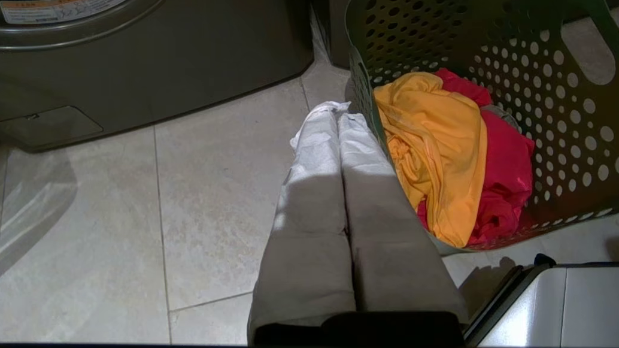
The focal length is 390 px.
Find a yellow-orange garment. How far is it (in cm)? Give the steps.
Location: (431, 145)
Edge pixels: (416, 73), (469, 236)
Span in pixels = sqrt((469 - 416)^2 + (236 - 73)^2) = 171 px
Actual span: about 27.5 cm
Distance = focal length * actual span / span in pixels = 390 * 27.5 / 171 = 62.7 cm
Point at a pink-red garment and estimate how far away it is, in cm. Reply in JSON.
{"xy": [503, 174], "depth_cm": 60.3}
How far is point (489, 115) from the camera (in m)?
0.633
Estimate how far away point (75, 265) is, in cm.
74.6
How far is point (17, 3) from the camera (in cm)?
54.2
